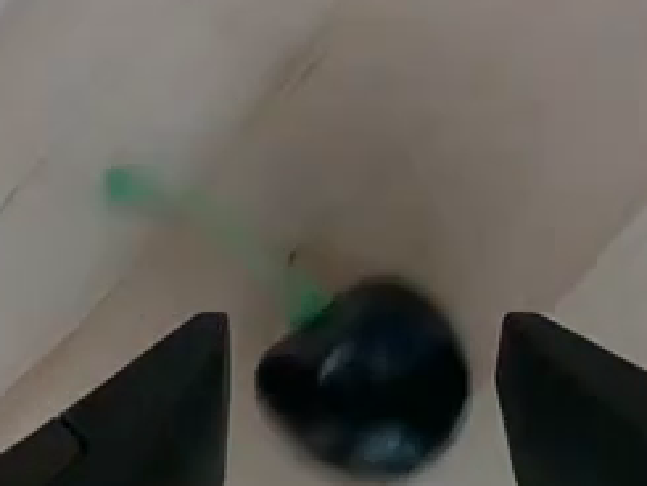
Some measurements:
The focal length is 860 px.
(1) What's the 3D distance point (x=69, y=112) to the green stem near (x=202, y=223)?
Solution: Around 2.1 centimeters.
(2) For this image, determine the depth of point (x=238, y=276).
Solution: 10.8 centimeters.
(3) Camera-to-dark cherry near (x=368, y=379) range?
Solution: The dark cherry near (x=368, y=379) sits about 10.1 centimeters away.
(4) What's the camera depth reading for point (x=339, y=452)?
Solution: 10.4 centimeters, roughly.
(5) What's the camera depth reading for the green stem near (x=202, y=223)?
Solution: About 10.6 centimeters.
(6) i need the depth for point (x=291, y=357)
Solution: Point (x=291, y=357) sits about 10.4 centimeters away.
